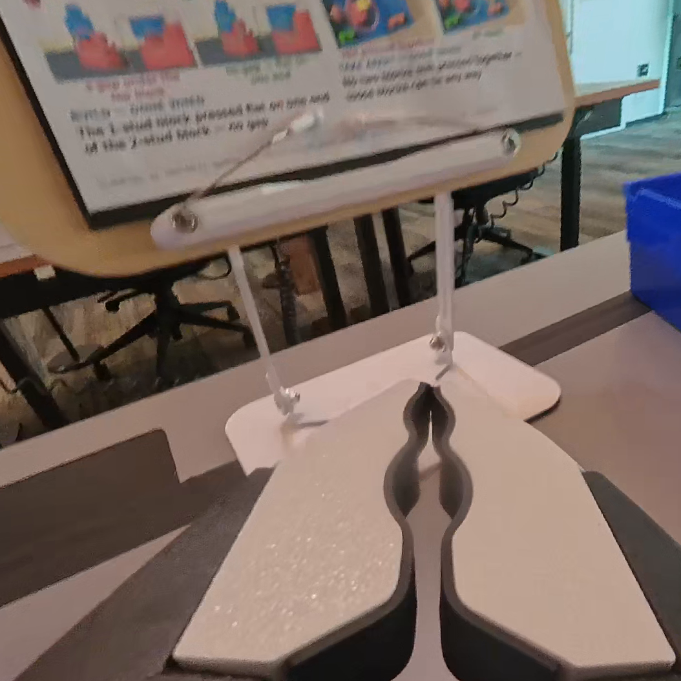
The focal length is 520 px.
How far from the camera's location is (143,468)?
40.3 cm

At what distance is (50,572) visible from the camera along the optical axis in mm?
325

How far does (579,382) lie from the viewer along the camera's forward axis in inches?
14.59

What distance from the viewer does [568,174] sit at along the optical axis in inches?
91.83

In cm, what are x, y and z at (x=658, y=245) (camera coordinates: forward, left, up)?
(41.1, -26.6, 7.9)

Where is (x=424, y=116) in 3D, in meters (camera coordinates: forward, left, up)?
(0.321, -0.052, 0.126)

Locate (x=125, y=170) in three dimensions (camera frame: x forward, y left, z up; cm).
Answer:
(28.6, 9.7, 7.6)

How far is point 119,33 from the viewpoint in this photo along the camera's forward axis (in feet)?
0.94

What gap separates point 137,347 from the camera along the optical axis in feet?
8.71

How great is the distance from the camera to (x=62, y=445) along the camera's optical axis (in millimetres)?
464

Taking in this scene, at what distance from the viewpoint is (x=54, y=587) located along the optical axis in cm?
31.2

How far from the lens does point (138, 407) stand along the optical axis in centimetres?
49.6

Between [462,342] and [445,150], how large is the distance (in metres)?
0.19
